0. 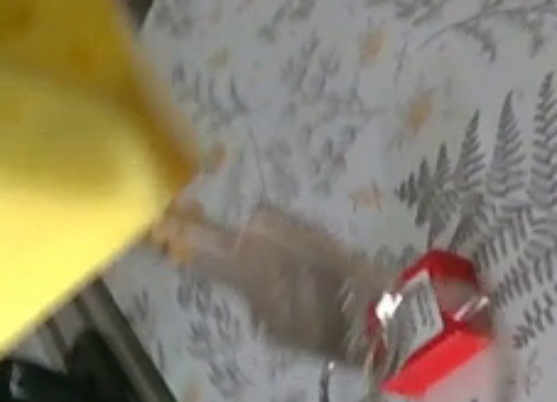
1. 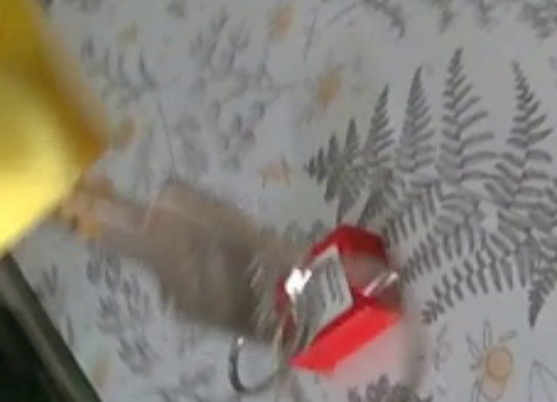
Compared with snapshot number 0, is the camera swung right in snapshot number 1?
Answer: yes
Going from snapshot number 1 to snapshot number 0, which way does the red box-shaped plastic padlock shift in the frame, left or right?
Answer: right
